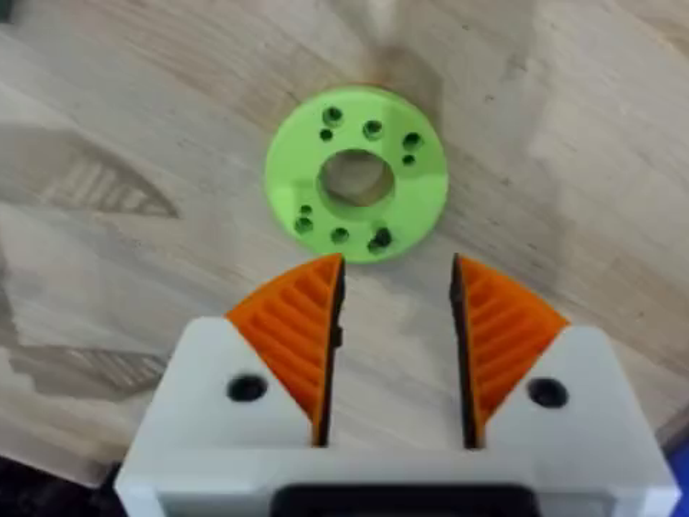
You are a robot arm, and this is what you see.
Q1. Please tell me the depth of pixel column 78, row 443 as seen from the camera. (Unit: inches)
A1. 15.2 in

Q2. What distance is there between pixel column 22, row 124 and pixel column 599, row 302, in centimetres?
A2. 32.2 cm

